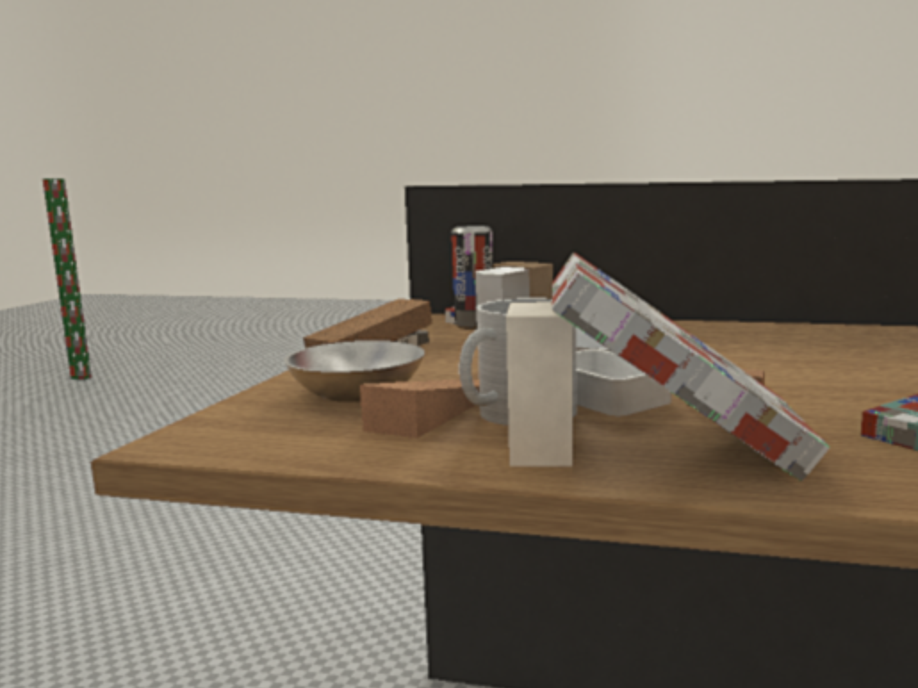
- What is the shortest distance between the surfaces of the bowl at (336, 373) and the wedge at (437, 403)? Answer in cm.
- 1.4 centimeters.
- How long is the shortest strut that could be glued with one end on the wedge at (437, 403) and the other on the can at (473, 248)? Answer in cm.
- 26.4 centimeters.
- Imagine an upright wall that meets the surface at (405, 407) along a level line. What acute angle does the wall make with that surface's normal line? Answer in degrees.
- 90 deg.
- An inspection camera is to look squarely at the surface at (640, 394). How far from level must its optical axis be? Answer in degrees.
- 0 deg.
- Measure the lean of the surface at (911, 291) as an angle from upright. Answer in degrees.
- 0 deg.
